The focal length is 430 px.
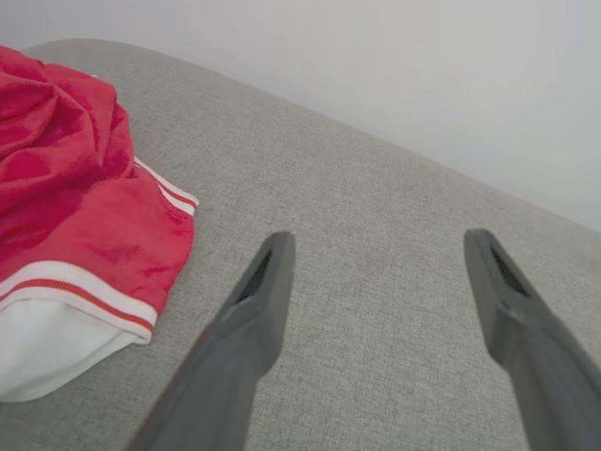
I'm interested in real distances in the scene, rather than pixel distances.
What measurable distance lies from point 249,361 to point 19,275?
163mm

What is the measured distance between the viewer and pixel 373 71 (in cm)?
54.1

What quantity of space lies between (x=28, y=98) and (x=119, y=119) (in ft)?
0.266

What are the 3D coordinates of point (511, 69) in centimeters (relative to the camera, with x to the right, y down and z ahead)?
(27.3, -20.2, 49.7)

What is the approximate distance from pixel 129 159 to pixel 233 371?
23.5 cm

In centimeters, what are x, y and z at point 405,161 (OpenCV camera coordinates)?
(10.1, -6.1, 39.7)

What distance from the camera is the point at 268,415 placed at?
0.703ft

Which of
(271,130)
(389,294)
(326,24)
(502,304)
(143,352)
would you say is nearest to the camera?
(502,304)

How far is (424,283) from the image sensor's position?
28.3cm

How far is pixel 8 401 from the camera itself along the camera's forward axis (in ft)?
0.659

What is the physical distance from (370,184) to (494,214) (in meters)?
0.117

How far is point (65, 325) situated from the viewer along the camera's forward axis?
20.0 centimetres

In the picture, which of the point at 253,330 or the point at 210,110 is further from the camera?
the point at 210,110

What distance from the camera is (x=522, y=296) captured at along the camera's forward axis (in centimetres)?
7.2

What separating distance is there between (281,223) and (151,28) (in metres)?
0.425

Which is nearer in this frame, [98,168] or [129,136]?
[98,168]

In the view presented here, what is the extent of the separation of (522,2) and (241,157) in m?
0.388

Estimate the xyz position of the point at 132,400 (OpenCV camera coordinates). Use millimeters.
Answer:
(-72, 77, 211)

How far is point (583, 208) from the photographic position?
60.6 cm

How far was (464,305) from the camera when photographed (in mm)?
274

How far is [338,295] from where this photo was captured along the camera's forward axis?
0.265 metres

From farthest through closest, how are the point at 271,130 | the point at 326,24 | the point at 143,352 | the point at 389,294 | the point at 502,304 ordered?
the point at 326,24, the point at 271,130, the point at 389,294, the point at 143,352, the point at 502,304

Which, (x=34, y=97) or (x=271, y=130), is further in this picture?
(x=271, y=130)
